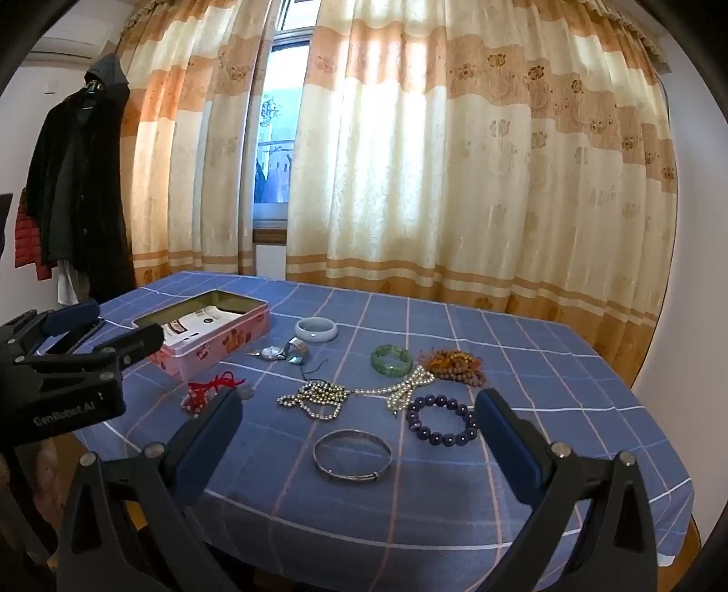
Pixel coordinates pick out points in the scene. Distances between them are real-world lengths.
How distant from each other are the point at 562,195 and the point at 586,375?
83.0cm

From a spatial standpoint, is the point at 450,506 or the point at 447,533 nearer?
the point at 447,533

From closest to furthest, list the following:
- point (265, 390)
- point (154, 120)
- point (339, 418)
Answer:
point (339, 418) → point (265, 390) → point (154, 120)

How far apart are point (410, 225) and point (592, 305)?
2.887 ft

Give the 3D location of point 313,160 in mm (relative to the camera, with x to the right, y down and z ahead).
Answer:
(-148, -544, 890)

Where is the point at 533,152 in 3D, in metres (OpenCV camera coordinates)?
(0.675, -0.598, 0.762)

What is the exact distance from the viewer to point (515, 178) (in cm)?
77.4

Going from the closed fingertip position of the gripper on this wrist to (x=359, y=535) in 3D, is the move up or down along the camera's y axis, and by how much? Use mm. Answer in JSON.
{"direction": "down", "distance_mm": 128}

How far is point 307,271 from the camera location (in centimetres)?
104.6

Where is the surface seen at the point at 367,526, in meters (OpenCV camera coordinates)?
(0.009, 0.162, 0.165)

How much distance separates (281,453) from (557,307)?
3.863 feet

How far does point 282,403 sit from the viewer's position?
0.289 m

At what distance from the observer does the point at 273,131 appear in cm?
106.6

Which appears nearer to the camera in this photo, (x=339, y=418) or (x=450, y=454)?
(x=450, y=454)

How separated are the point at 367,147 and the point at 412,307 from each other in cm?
60.3

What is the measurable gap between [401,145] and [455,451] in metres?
0.942

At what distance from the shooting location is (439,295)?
3.284ft

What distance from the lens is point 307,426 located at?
0.265m

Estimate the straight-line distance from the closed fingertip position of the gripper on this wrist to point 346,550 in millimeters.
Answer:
133

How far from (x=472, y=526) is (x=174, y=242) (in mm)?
1364

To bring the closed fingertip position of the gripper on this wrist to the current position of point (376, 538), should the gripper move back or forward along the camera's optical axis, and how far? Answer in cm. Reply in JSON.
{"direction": "forward", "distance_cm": 2.4}

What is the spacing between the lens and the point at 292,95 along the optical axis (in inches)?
38.59

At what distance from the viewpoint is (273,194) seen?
113.9 centimetres

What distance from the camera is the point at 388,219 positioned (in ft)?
3.033

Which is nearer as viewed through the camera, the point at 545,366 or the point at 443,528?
the point at 443,528

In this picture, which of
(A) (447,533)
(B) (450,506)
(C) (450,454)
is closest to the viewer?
(A) (447,533)

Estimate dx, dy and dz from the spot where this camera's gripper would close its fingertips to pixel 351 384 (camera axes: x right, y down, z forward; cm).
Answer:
(-0.5, 5.5, 21.4)
